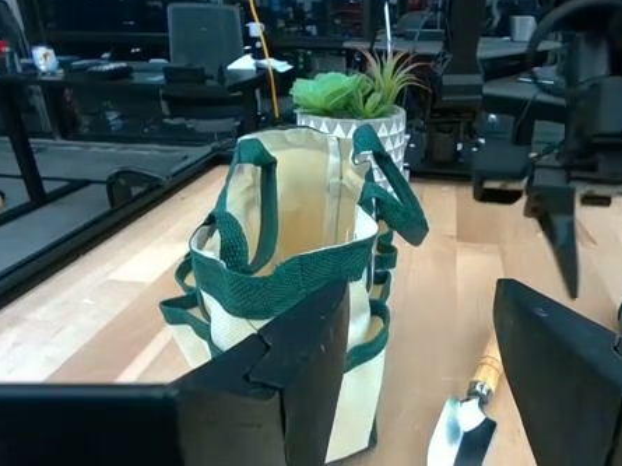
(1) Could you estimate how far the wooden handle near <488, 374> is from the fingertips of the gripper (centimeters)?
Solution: Roughly 24.9 cm.
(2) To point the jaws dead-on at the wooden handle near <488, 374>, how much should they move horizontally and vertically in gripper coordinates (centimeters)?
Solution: The gripper should go 6.9 cm right and 16.4 cm down.
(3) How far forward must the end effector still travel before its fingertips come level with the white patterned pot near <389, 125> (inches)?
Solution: 16.9 in more.
